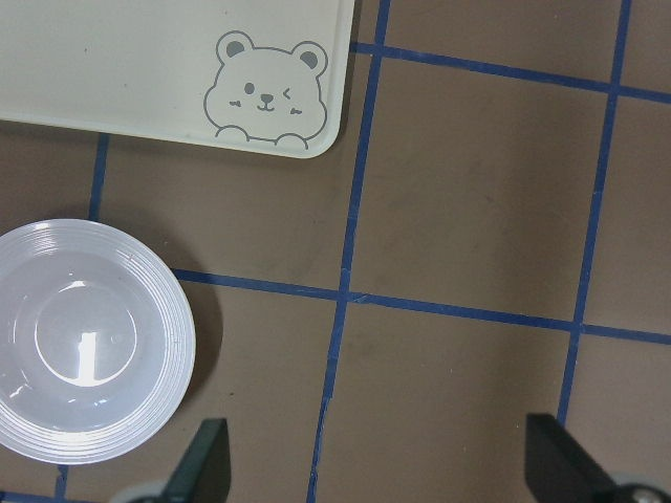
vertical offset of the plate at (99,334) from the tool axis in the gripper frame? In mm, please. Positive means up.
-55
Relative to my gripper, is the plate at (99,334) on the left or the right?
left
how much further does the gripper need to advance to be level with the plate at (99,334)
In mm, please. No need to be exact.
299
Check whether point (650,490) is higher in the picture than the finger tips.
no
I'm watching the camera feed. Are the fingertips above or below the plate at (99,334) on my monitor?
below
